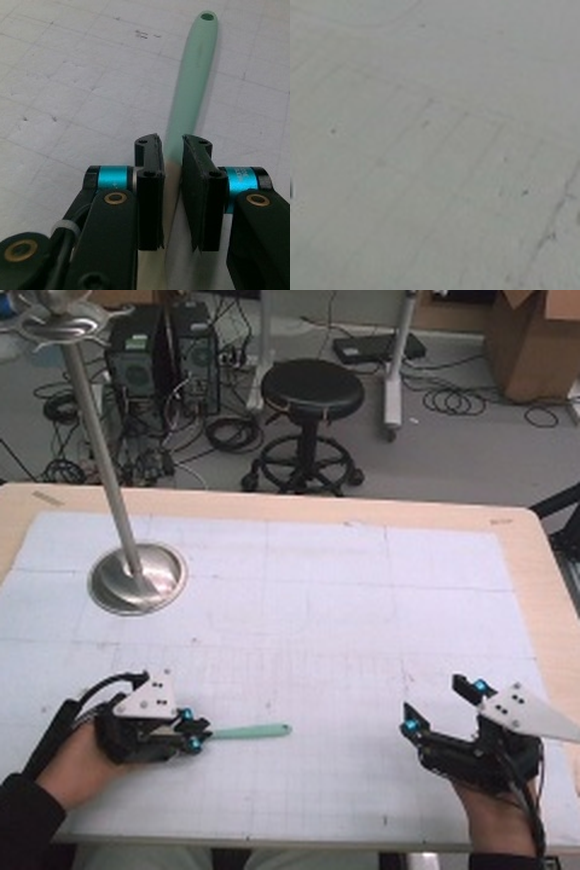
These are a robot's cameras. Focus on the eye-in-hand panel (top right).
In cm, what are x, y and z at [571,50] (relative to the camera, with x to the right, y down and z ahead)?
(7.7, -5.4, 30.0)

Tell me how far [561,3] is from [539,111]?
4.13 inches

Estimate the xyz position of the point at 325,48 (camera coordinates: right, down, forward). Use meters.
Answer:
(-0.063, -0.056, 0.302)

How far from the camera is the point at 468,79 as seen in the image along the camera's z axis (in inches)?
11.10

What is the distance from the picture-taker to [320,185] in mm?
232

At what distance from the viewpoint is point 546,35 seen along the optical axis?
1.019 ft

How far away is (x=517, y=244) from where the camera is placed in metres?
0.213

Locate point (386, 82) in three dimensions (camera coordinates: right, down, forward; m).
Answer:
(-0.026, -0.034, 0.281)

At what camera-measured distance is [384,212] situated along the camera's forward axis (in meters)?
0.223

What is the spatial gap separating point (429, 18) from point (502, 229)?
0.156 meters

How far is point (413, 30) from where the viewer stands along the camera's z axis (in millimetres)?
313

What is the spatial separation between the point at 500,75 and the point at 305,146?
0.109 metres

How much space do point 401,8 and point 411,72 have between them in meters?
0.065

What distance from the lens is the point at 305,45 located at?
303mm

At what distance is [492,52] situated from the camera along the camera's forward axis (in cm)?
29.8

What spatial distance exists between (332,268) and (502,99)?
120mm

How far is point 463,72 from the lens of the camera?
286 millimetres
